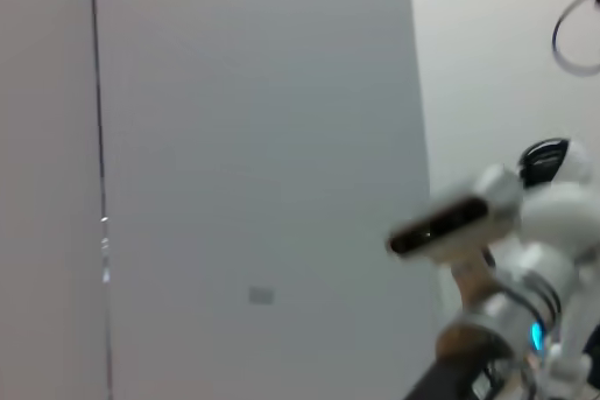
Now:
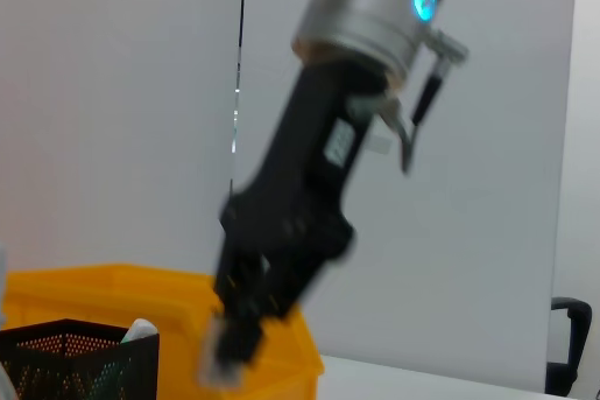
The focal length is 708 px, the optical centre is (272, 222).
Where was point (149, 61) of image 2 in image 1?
[4, 240]
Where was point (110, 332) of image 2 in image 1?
out of view
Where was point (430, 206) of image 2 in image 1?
[321, 354]
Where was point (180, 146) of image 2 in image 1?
[45, 325]
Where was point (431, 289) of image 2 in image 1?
out of view
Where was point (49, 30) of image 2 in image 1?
out of view
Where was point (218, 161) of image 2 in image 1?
[91, 332]
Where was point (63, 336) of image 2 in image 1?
out of view
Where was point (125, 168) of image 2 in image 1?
out of view
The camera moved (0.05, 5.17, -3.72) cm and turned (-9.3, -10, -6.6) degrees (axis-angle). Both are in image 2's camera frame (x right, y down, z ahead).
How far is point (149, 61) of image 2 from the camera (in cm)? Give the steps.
In image 1: (4, 240)
Lens distortion: small
With the camera's turn undone = (4, 240) rotated by (9.3, 10, 6.6) degrees = (142, 103)
Parallax in y = 103 - 61 = 42 px
Pixels from centre = 103 - 222 = -119 px
Depth = (focal length * move down - pixels from centre * move ahead) / parallax = (708 * 5.17 - (-119) * (-3.72)) / 42 = (3660.36 - 442.68) / 42 = 3217.68 / 42 = 76.6 cm
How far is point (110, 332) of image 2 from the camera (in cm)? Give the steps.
In image 1: out of view, so can't triangulate
Depth by eye ~ 41.8 cm
